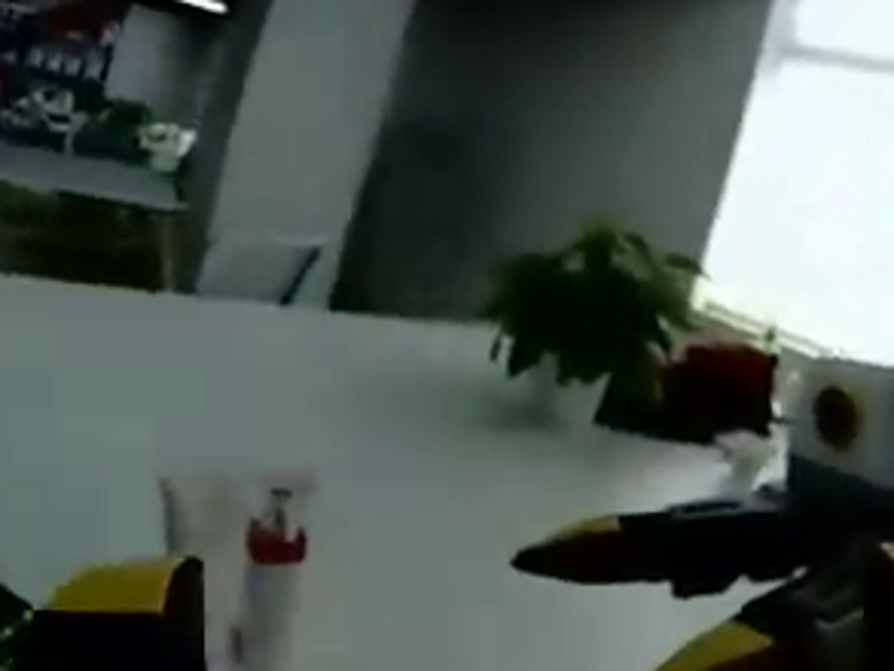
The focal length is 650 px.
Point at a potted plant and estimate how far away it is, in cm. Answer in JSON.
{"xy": [587, 315], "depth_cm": 108.3}
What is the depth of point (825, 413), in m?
0.238
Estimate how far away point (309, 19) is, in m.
2.608
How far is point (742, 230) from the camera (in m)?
2.390
